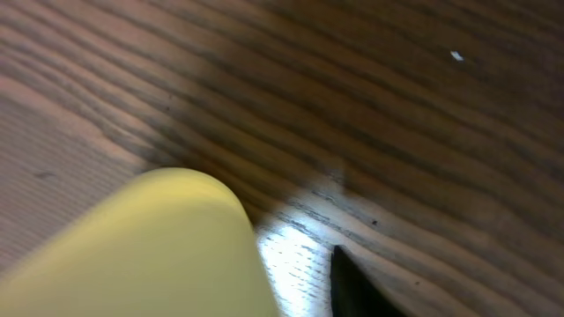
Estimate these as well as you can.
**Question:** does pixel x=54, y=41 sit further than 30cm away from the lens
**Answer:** Nope

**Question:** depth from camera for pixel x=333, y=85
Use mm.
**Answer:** Approx. 108mm

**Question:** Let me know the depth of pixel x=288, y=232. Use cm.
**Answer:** Approx. 13cm

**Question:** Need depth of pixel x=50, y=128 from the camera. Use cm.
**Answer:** Approx. 13cm

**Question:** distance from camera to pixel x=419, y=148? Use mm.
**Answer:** Approx. 110mm

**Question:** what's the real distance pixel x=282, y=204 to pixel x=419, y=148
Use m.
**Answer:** Approx. 0.06m

